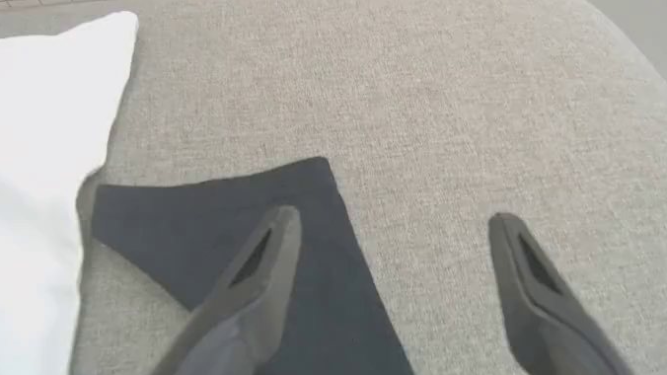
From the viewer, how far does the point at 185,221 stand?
213mm

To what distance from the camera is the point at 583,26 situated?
12.27 inches

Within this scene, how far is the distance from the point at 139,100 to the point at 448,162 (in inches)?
6.41

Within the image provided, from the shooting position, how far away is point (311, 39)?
11.47 inches

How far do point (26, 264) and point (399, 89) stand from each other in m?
0.19

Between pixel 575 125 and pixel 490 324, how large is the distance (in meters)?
0.13

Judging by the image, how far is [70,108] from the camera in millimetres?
245

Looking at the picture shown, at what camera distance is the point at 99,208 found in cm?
21.7

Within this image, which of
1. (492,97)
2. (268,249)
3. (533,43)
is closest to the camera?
(268,249)

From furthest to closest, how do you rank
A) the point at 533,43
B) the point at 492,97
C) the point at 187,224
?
the point at 533,43 > the point at 492,97 > the point at 187,224

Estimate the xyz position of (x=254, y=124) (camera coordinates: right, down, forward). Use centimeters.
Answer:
(-3.9, -3.1, 24.7)

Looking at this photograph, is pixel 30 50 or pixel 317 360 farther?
pixel 30 50

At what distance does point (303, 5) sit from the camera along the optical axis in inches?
12.45

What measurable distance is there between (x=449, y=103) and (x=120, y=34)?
0.612 feet

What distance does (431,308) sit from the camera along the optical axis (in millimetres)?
191

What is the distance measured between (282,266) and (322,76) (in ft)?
0.63

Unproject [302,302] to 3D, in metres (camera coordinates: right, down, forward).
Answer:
(-0.012, 0.045, 0.192)

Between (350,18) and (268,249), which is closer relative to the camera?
(268,249)

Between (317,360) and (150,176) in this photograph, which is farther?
(150,176)

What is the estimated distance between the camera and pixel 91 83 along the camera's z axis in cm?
25.4

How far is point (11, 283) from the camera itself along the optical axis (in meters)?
0.20

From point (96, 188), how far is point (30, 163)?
34 mm

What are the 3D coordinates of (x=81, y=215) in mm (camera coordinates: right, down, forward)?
(-108, 12, 218)
